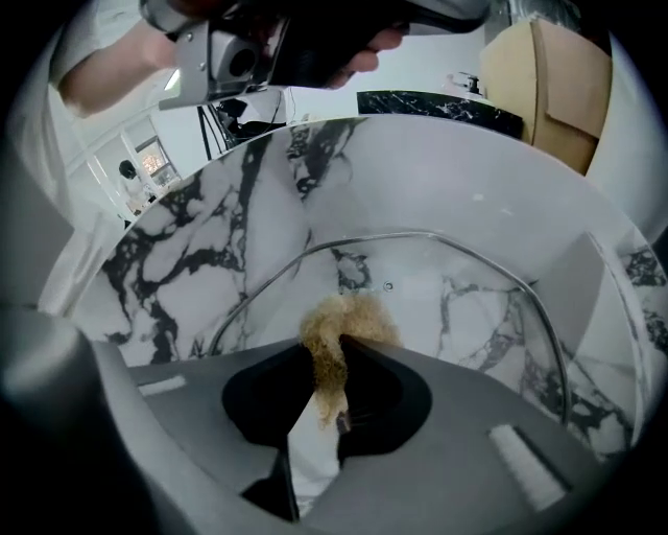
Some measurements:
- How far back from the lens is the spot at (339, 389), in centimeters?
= 9.3
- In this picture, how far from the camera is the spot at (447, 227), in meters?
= 0.131
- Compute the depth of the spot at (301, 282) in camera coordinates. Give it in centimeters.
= 20.4
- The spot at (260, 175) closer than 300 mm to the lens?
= Yes.
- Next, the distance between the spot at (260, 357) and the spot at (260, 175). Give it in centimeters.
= 13.7
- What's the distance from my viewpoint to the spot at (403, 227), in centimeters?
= 15.5
